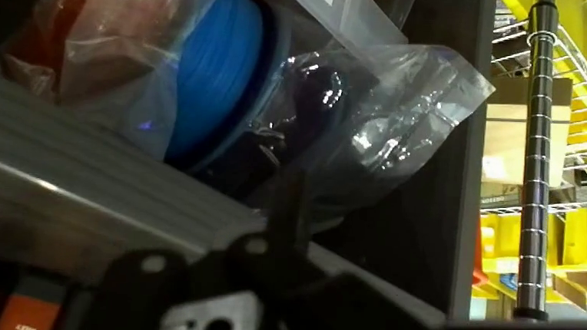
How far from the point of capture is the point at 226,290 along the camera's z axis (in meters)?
0.115

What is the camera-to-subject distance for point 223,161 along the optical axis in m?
0.417

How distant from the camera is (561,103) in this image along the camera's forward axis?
2.167ft

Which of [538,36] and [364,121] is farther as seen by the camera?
[538,36]

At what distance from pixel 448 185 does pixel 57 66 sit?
262 mm

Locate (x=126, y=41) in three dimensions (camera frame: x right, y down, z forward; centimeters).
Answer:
(-9.5, -7.2, 33.4)

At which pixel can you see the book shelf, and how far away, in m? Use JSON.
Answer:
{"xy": [23, 160], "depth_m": 0.179}

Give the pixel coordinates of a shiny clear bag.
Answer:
(400,118)

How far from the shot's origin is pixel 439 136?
397mm

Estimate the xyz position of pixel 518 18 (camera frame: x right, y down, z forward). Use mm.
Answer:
(304, -199, 724)

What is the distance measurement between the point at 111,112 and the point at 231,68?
0.368 feet

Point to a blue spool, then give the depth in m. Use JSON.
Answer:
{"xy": [219, 67], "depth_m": 0.395}

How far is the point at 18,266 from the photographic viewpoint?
1.193 ft

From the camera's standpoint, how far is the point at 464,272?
37.3 centimetres

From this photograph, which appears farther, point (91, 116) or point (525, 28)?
point (525, 28)

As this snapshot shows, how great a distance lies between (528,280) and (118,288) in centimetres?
46.1

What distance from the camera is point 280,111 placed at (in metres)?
0.409

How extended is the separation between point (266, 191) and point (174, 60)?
0.405 ft

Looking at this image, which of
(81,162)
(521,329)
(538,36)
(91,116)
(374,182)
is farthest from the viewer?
(538,36)

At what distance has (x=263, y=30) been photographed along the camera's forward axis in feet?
1.417
